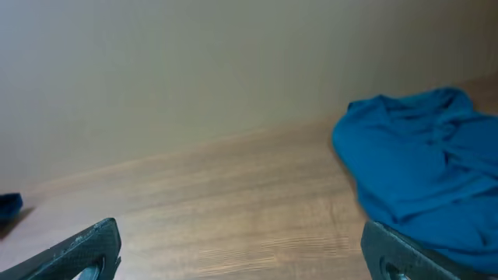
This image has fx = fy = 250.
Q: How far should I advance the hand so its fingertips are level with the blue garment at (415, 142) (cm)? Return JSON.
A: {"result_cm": 28}
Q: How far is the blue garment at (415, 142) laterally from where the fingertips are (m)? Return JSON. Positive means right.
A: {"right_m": 0.26}
